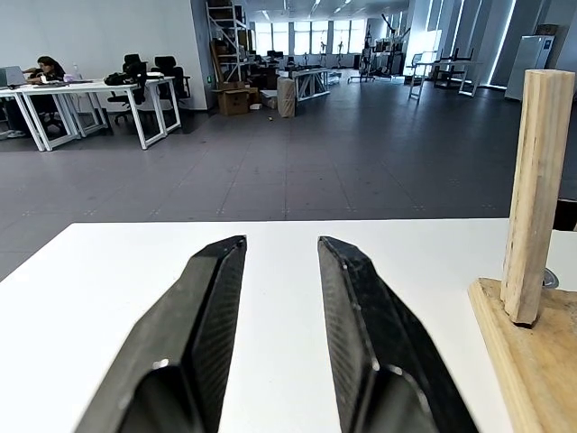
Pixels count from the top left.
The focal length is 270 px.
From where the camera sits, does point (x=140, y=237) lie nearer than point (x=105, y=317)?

No.

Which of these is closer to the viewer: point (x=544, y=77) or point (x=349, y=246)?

Of point (x=544, y=77) and point (x=349, y=246), the shallower in depth is point (x=349, y=246).

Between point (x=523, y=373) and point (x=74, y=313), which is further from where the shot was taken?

Of the two, point (x=74, y=313) and point (x=523, y=373), the farther is point (x=74, y=313).

